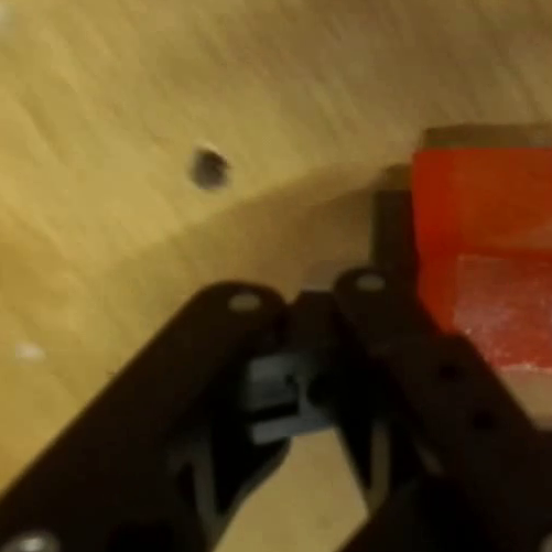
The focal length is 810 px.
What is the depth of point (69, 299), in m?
0.21
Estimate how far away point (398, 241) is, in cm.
14.1
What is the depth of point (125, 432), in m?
0.09
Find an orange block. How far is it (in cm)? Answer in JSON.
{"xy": [533, 270], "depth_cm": 14.0}
